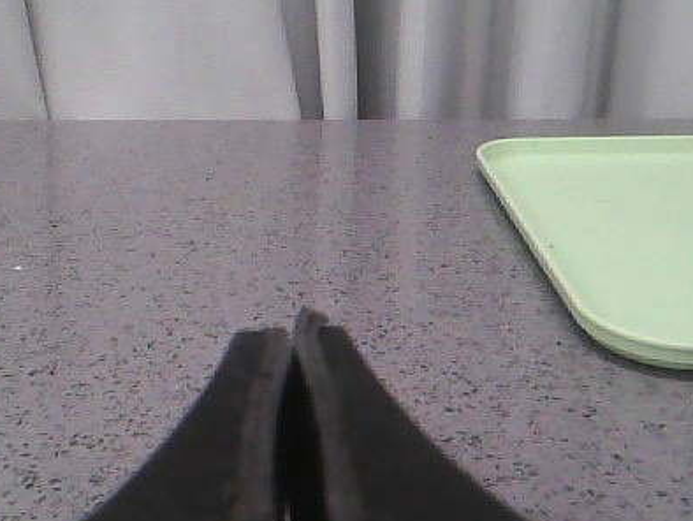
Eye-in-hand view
I need to know which of point (224, 275) and point (500, 129) is farther from the camera. Reply in plain English.
Of point (224, 275) and point (500, 129), the one sitting further away is point (500, 129).
Do you think point (662, 55) or point (342, 440) is closer to the camera? Reply in plain English.
Of point (662, 55) and point (342, 440), the shallower in depth is point (342, 440).
Could you estimate how far point (342, 90) is from the camera? Report lengths in centimeters. Roughly is fine. Reply in plain English.
From the look of it, point (342, 90) is 65 cm from the camera.
Estimate the camera's range to point (556, 94). Report lengths in centimeters. Roughly is fine. Reply in plain English.
Measured from the camera, point (556, 94) is 66 cm away.
I'd like the distance from the camera to point (688, 440). Report lengths in centimeters. Roughly is fine. Reply in plain English.
The distance from the camera to point (688, 440) is 29 cm.
